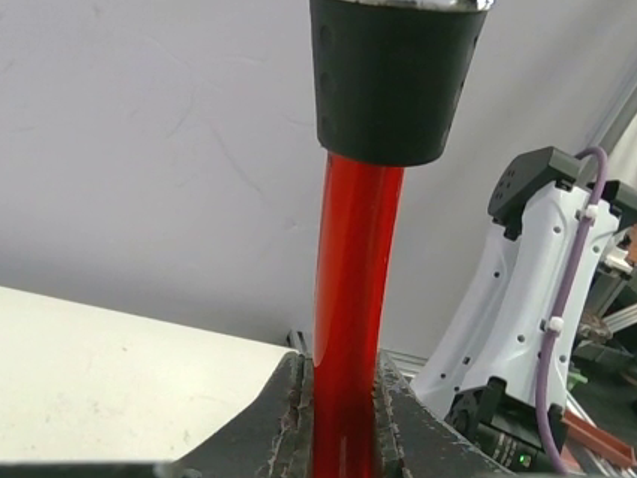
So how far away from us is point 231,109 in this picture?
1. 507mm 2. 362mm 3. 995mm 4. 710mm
4. 710mm
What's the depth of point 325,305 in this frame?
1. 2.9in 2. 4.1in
2. 4.1in
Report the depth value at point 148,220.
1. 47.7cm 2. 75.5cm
2. 75.5cm
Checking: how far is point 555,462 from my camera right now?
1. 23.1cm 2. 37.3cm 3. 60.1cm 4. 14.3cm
2. 37.3cm
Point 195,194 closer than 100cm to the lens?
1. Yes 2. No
1. Yes
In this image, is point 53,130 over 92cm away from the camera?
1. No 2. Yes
1. No
